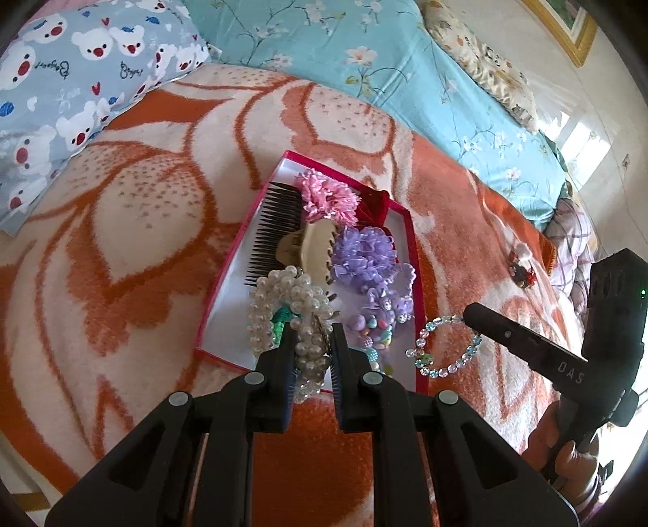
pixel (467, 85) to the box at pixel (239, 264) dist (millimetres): 656
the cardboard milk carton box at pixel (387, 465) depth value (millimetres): No cardboard milk carton box in this image
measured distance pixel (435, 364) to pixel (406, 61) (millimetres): 578
